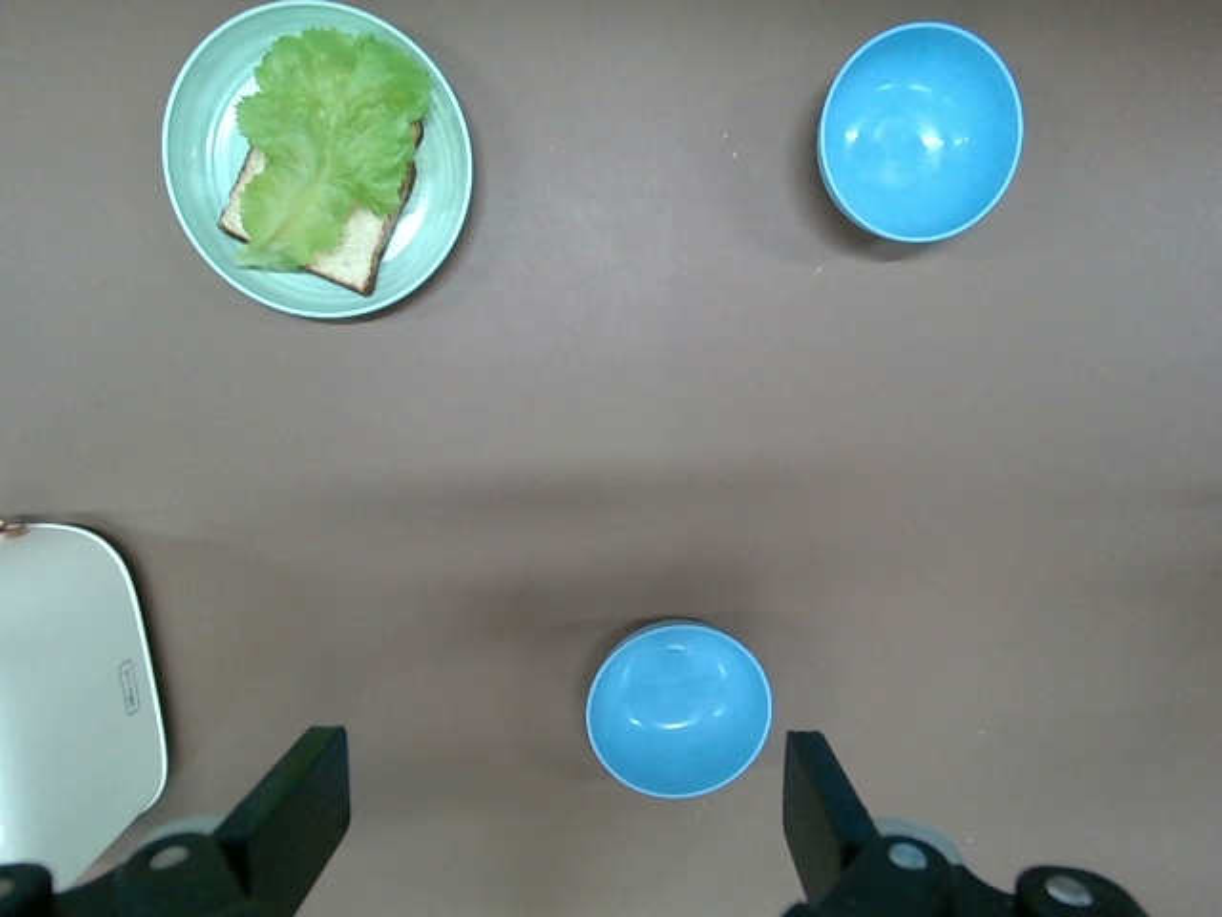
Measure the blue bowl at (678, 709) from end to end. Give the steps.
Actual size ≈ 13.6 cm
Opposite edges: (587, 709), (772, 709)
Size in the image = 772 − 587 = 185 px
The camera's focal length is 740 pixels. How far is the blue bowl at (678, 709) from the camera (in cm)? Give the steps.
Distance from the camera = focal length × actual size ÷ size in the image = 740 × 13.6 ÷ 185 = 54.4 cm
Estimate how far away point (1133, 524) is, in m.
0.576
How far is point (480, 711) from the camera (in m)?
0.579
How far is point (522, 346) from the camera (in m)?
0.529
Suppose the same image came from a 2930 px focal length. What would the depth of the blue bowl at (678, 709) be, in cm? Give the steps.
Distance from the camera = focal length × actual size ÷ size in the image = 2930 × 13.6 ÷ 185 = 215.4 cm
